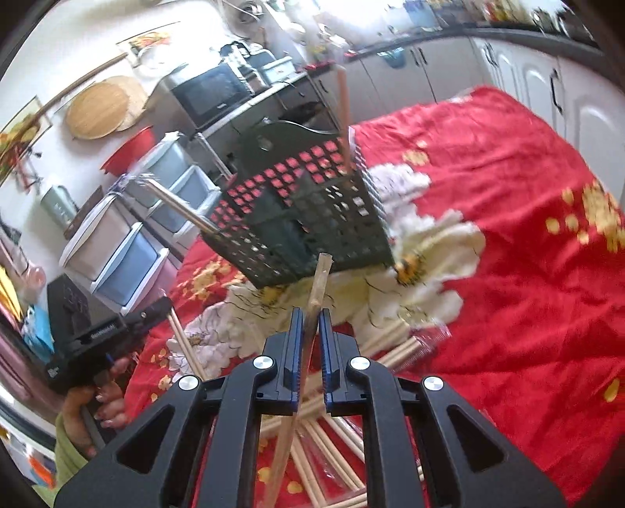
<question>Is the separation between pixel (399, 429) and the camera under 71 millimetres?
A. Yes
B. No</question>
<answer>A</answer>
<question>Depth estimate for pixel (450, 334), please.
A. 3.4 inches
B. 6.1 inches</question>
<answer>B</answer>
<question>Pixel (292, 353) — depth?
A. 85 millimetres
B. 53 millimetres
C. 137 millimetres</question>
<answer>A</answer>
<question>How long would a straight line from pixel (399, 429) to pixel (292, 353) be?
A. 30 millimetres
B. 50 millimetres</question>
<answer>B</answer>
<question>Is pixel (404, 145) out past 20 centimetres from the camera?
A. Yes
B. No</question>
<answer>A</answer>
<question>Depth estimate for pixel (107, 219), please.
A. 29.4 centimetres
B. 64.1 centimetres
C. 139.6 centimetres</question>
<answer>B</answer>
